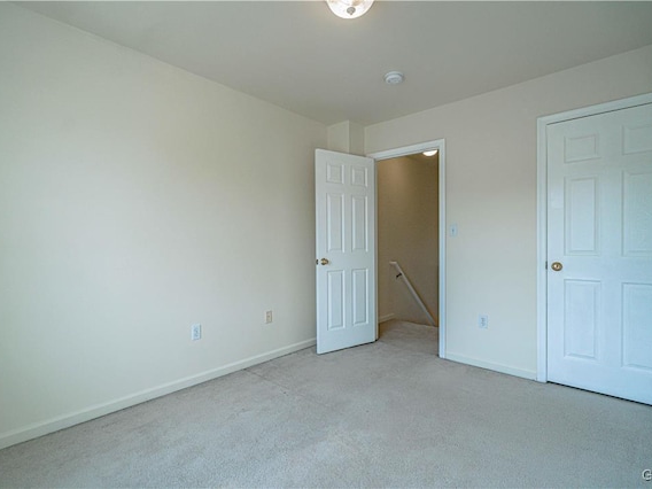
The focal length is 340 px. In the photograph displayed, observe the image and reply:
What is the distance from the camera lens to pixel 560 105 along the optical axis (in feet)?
8.79

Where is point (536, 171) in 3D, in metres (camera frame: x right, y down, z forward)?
(1.67, -0.58, 2.78)

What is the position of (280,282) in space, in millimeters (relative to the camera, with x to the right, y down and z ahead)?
(-449, 376, 3349)

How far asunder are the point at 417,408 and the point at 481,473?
65 cm

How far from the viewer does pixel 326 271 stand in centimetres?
341

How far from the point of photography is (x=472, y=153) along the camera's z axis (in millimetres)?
3123

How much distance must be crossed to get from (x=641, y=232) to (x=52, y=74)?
153 inches

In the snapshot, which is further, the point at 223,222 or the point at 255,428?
the point at 223,222

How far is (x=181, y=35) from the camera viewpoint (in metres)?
2.13

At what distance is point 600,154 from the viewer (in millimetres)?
2528

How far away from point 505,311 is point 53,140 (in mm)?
3486

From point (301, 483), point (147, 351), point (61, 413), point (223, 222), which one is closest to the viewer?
point (301, 483)

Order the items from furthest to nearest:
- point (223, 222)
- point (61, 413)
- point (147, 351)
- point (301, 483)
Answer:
point (223, 222), point (147, 351), point (61, 413), point (301, 483)

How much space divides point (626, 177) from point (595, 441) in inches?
68.1

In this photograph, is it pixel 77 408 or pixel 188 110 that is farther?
pixel 188 110

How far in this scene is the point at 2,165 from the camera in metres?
1.80

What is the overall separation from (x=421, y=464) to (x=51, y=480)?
5.82ft

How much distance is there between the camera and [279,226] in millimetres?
3339

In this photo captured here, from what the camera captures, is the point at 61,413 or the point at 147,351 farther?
the point at 147,351

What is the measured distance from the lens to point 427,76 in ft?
8.87

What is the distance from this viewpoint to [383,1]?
186 centimetres

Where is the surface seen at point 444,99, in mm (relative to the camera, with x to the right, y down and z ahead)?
(1072, -1317, 3147)

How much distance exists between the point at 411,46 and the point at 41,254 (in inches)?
103
